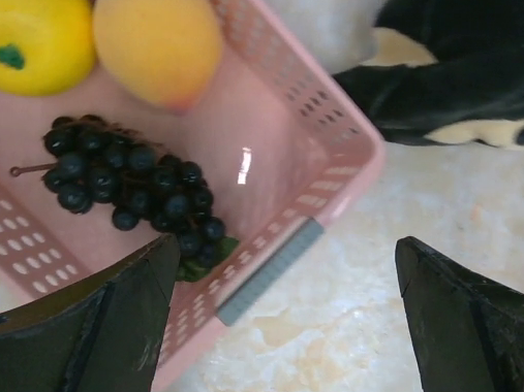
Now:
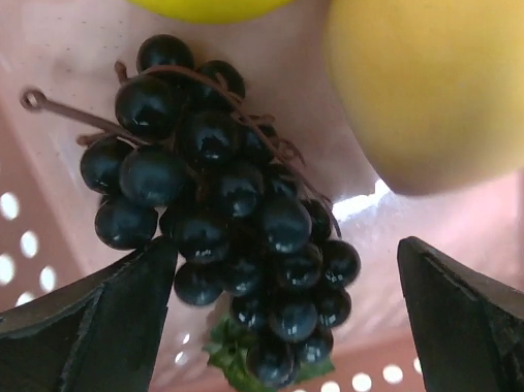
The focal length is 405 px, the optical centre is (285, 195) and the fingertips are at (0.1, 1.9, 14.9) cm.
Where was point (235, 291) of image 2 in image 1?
[139, 209]
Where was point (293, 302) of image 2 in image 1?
[171, 197]
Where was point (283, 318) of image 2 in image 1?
[169, 205]
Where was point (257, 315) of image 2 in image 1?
[164, 220]
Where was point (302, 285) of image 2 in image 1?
[169, 184]
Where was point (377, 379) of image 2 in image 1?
[267, 234]
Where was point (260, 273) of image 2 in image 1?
[148, 193]
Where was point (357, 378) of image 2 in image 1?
[256, 241]
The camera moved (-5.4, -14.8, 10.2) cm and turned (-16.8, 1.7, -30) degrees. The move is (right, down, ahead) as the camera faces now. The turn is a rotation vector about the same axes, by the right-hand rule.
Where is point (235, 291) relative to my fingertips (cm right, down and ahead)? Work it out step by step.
Same point in image 1: (139, 209)
Lens distortion: small
Without the rotation = (139, 209) rotated by (16.8, -1.7, 30) degrees = (162, 7)
Disparity in y = 7 − 291 = -284 px
Pixels from centre = 7 − 195 = -188 px
Depth = (focal length × move down − pixels from centre × move ahead) ÷ disparity = (405 × (-14.8) − (-188) × 10.2) ÷ (-284) = (-5994 − (-1917.6)) ÷ (-284) = -4076.4 ÷ (-284) = 14.4 cm
Right of the camera = (x − centre x) × depth ÷ focal length = (235 − 285) × 14.4 ÷ 405 = -1.8 cm
Down from the camera = (y − centre y) × depth ÷ focal length = (291 − 195) × 14.4 ÷ 405 = 3.4 cm
Offset = (right, down, depth) − fingertips = (-1.8, 3.4, 14.4) − (0.1, 1.9, 14.9) = (-1.9, 1.5, -0.5) cm
Between the fingers? yes
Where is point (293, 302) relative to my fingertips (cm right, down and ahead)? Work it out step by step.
Same point in image 1: (171, 197)
Lens distortion: small
Without the rotation = (171, 197) rotated by (16.8, -1.7, 30) degrees = (198, 14)
Disparity in y = 14 − 302 = -288 px
Pixels from centre = 14 − 195 = -181 px
Depth = (focal length × move down − pixels from centre × move ahead) ÷ disparity = (405 × (-14.8) − (-181) × 10.2) ÷ (-288) = (-5994 − (-1846.2)) ÷ (-288) = -4147.8 ÷ (-288) = 14.4 cm
Right of the camera = (x − centre x) × depth ÷ focal length = (293 − 285) × 14.4 ÷ 405 = 0.3 cm
Down from the camera = (y − centre y) × depth ÷ focal length = (302 − 195) × 14.4 ÷ 405 = 3.8 cm
Offset = (right, down, depth) − fingertips = (0.3, 3.8, 14.4) − (0.1, 1.9, 14.9) = (0.2, 1.9, -0.5) cm
Between the fingers? yes
